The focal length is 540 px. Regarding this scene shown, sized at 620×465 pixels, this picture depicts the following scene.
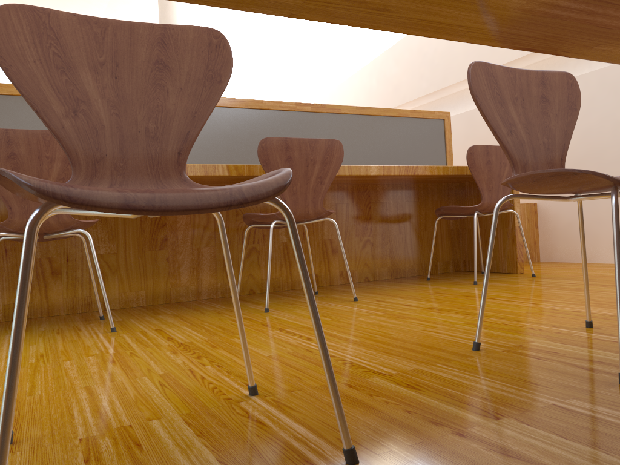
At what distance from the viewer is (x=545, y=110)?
1377 millimetres

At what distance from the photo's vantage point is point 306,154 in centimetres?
218

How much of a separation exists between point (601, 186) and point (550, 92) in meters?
0.40

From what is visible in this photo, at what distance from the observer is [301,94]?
7258 millimetres

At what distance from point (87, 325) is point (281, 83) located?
6.31 metres

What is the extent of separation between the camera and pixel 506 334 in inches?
56.1

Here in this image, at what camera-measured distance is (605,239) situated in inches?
132

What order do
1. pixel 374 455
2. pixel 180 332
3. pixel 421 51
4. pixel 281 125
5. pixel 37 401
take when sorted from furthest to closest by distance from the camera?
pixel 421 51
pixel 281 125
pixel 180 332
pixel 37 401
pixel 374 455

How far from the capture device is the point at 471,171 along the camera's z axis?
105 inches

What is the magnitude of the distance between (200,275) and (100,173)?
1822 mm

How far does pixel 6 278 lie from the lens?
227 cm

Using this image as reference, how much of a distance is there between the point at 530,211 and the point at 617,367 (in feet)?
9.46

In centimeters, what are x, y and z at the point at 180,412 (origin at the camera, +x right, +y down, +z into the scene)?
(-23, 31, 94)

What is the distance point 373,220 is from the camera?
10.2 feet

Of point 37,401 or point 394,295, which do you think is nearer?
point 37,401

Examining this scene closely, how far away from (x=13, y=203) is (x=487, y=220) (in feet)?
8.15

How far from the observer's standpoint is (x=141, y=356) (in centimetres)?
141

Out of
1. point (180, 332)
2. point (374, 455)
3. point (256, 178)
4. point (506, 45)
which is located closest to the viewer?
point (374, 455)

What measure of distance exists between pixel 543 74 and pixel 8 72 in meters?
1.22

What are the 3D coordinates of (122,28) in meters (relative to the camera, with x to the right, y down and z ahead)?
(-0.32, -0.35, 0.93)

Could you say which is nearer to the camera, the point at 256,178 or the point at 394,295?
the point at 256,178

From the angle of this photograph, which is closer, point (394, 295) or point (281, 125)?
point (394, 295)

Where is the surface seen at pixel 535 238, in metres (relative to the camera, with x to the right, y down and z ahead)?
(1.59, 0.04, 3.77)
